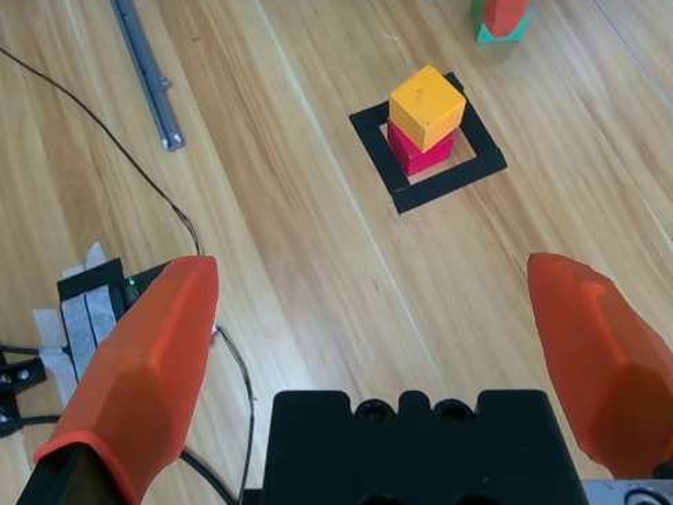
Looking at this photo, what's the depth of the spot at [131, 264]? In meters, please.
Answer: 0.456 meters.
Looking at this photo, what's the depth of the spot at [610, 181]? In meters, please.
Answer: 0.442 meters.
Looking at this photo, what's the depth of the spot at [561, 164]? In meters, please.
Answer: 0.449 meters.
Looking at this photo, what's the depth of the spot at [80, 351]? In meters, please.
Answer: 0.421 meters.
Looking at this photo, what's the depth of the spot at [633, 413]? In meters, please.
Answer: 0.100 meters.
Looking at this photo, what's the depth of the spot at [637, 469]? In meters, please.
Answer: 0.100 meters.
